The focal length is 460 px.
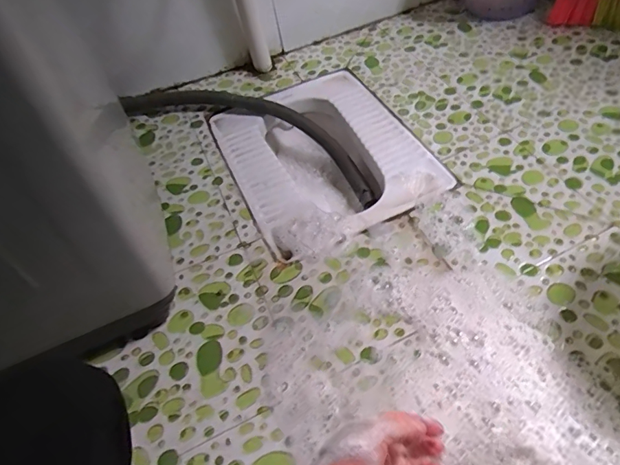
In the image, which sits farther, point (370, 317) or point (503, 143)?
point (503, 143)

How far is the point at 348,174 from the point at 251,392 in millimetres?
531

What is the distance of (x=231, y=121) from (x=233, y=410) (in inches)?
26.94

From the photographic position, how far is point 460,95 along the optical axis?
103.7cm

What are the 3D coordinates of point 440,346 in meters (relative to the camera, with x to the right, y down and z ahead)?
(0.192, 0.166, 0.675)

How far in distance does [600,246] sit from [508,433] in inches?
14.20

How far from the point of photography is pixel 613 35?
107.7 cm

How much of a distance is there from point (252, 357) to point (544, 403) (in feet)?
1.360

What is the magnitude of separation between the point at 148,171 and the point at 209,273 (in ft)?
1.020

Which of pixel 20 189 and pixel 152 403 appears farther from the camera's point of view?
pixel 152 403

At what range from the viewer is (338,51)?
125.4 cm

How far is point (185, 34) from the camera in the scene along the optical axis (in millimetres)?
1220

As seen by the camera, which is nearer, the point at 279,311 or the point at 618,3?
the point at 279,311

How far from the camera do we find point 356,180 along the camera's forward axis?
1010mm

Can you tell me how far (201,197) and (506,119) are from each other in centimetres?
67.2

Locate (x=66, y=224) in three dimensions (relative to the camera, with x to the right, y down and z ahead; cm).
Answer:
(-31.3, -1.2, 63.6)

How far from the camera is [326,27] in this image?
4.189 ft

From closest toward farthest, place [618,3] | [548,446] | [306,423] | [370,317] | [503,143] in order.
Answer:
1. [548,446]
2. [306,423]
3. [370,317]
4. [503,143]
5. [618,3]

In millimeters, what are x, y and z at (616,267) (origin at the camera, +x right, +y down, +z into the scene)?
(495, 58, 703)

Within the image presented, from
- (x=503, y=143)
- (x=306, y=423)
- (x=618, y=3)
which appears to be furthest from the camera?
(x=618, y=3)

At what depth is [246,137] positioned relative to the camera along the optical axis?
3.493 ft

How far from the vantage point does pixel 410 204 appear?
33.94 inches

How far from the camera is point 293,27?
1233 mm
